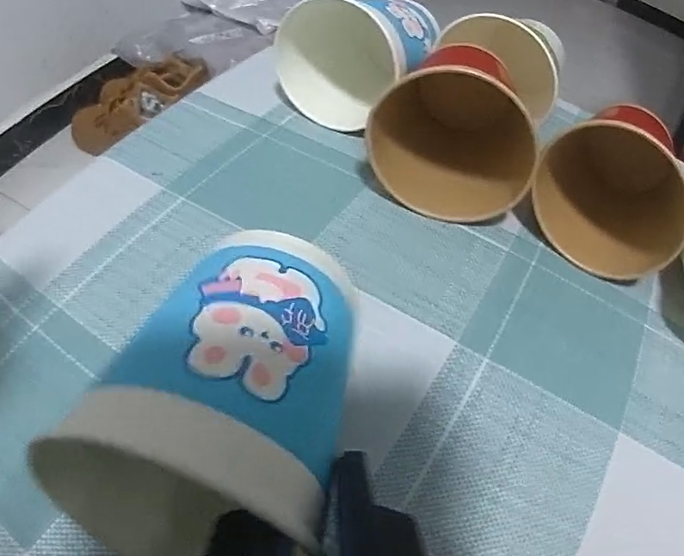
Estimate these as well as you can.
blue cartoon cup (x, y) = (218, 395)
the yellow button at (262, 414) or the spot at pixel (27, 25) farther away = Can't see any yellow button
